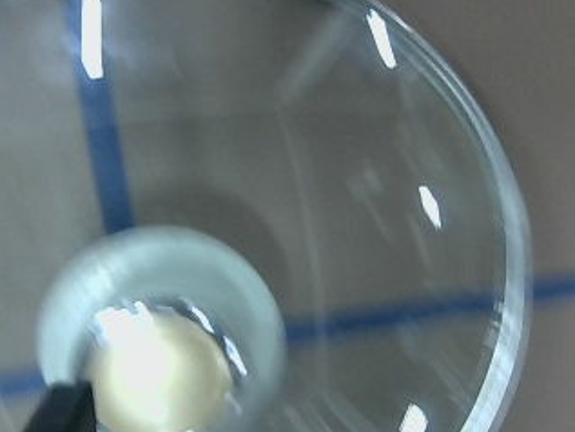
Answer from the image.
The distance between the lens and the spot at (4, 184) is 0.29 meters.
In camera coordinates, the spot at (369, 318) has a depth of 0.31 meters.
The camera sees the spot at (528, 396) at a depth of 0.33 meters.
The camera is separated from the spot at (213, 162) by 0.29 meters.
The real-world distance between the spot at (4, 184) and the spot at (336, 267) is approximately 0.12 meters.
The distance between the lens and the spot at (496, 89) is 0.30 meters.
The estimated depth of the spot at (336, 267) from the camera is 0.31 meters.
